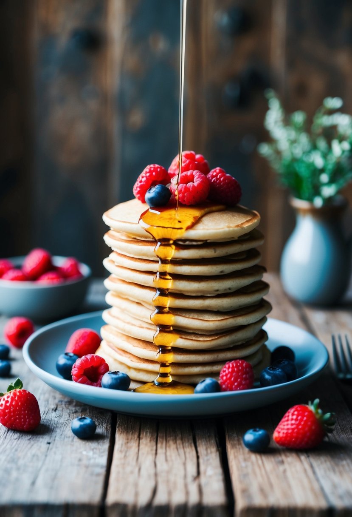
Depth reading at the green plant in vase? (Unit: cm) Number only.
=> 93.0
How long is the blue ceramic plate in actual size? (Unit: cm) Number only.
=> 18.7
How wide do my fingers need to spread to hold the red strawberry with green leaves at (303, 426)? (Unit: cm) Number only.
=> 2.8
